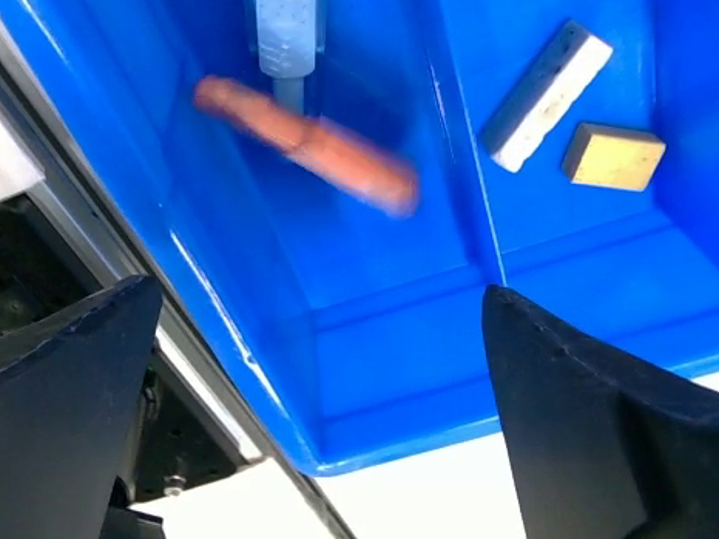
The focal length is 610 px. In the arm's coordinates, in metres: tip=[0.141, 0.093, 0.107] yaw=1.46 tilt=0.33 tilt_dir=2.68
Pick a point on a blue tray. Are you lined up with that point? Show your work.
Blue tray: pixel (338, 309)
Going straight down, the gripper lands at: (301, 163)
Gap right in the picture: about 0.016 m
Gap up in the picture: about -0.088 m
Picture right, in the arm's axes = (cos(yaw), sin(yaw)) = (cos(1.46), sin(1.46)) = (0.111, 0.994)
Picture up, in the arm's axes = (-sin(yaw), cos(yaw)) = (-0.994, 0.111)
Move = gap right * picture right + gap up * picture up = 0.016 * (0.111, 0.994) + (-0.088) * (-0.994, 0.111) = (0.089, 0.006) m
New position = tip + move = (0.141, 0.093) + (0.089, 0.006) = (0.230, 0.099) m
Length of the move = sqrt(0.089^2 + 0.006^2) = 0.089 m
Lined up (within 0.02 m)? 0.089 >= 0.02, so no
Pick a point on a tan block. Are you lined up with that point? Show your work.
Tan block: pixel (607, 158)
Going straight down, the gripper lands at: (301, 163)
Gap right in the picture: about 0.119 m
Gap up in the picture: about -0.009 m
Picture right, in the arm's axes = (cos(yaw), sin(yaw)) = (cos(1.46), sin(1.46)) = (0.111, 0.994)
Picture up, in the arm's axes = (-sin(yaw), cos(yaw)) = (-0.994, 0.111)
Move = gap right * picture right + gap up * picture up = 0.119 * (0.111, 0.994) + (-0.009) * (-0.994, 0.111) = (0.022, 0.117) m
New position = tip + move = (0.141, 0.093) + (0.022, 0.117) = (0.163, 0.210) m
Length of the move = sqrt(0.022^2 + 0.117^2) = 0.119 m
Lined up (within 0.02 m)? 0.119 >= 0.02, so no
